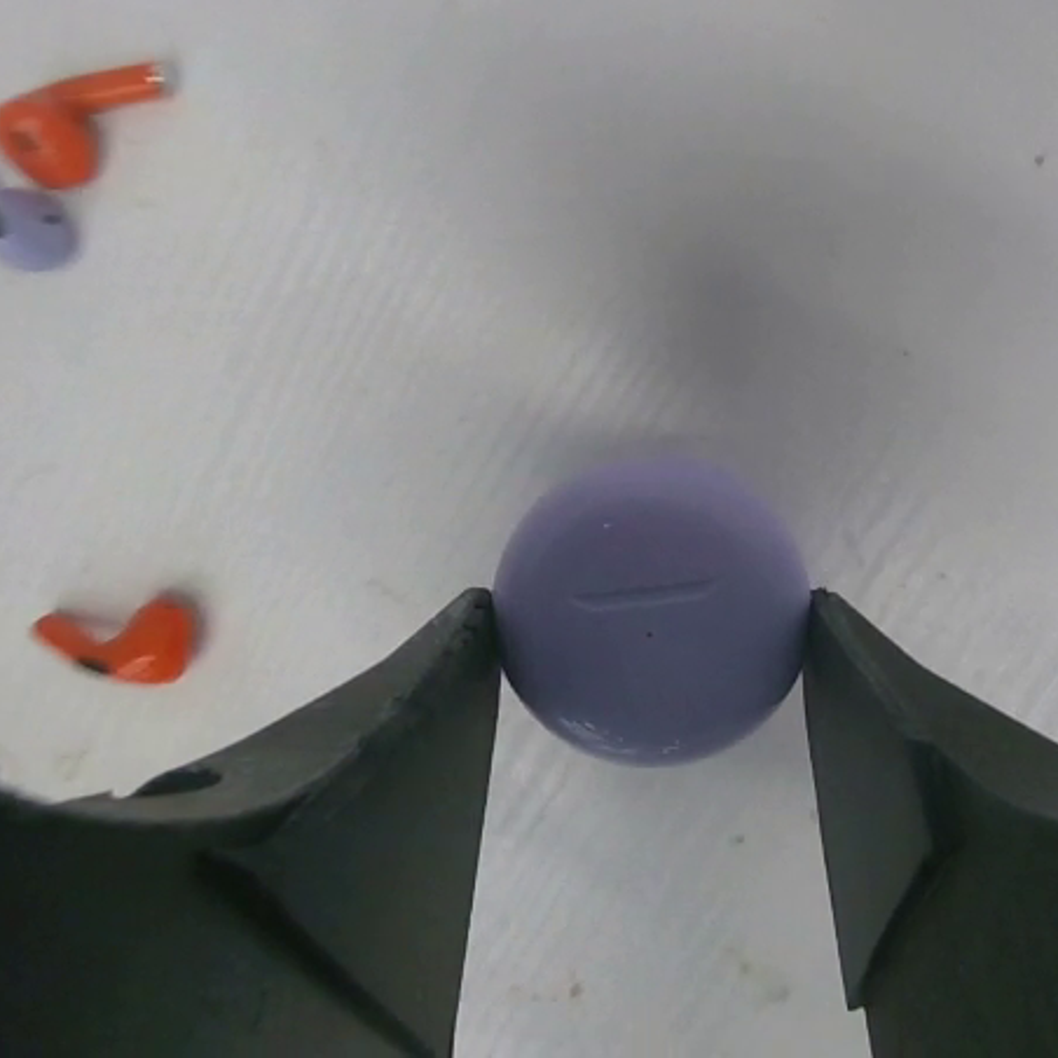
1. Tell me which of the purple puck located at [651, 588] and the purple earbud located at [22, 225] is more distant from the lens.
From the camera's viewpoint, the farther of the purple puck located at [651, 588] and the purple earbud located at [22, 225] is the purple earbud.
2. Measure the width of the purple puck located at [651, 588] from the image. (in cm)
The purple puck located at [651, 588] has a width of 4.7 centimetres.
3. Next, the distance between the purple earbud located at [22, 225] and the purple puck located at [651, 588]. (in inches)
The vector from the purple earbud located at [22, 225] to the purple puck located at [651, 588] has a length of 5.2 inches.
